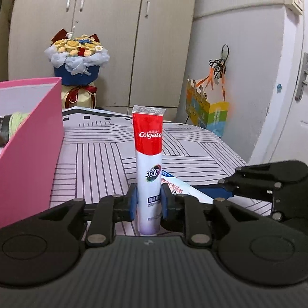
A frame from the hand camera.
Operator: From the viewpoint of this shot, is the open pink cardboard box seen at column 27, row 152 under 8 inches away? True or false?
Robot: True.
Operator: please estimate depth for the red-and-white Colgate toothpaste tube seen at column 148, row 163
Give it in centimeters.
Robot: The red-and-white Colgate toothpaste tube seen at column 148, row 163 sits about 14.1 centimeters away.
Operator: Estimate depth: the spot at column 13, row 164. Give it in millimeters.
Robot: 88 millimeters or so.
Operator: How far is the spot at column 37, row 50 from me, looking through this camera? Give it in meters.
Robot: Somewhere near 0.633 meters.
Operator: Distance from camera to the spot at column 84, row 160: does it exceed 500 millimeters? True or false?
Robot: False.
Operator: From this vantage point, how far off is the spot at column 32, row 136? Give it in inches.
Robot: Depth: 5.1 inches.
